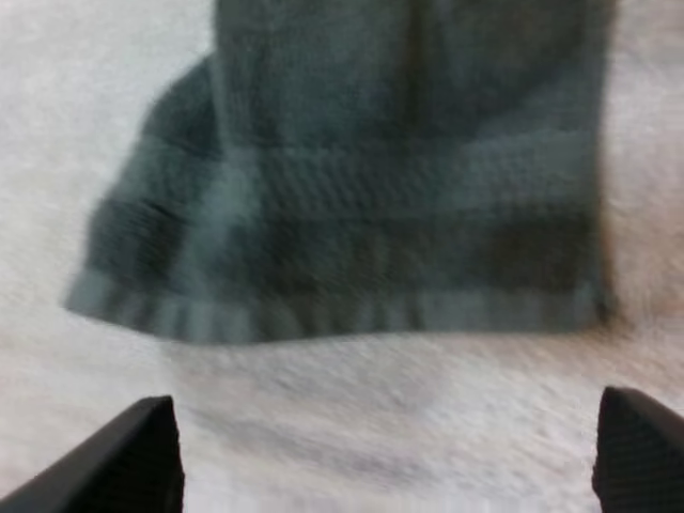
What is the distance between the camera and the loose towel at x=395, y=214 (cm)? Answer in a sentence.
From the lens, the loose towel at x=395, y=214 is about 26.3 centimetres away.
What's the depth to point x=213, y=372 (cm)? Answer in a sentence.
Point x=213, y=372 has a depth from the camera of 32.4 centimetres.
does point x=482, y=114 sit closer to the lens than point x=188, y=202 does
Yes
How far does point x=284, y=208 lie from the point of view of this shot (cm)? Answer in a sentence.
By my estimate, point x=284, y=208 is 28.3 centimetres from the camera.
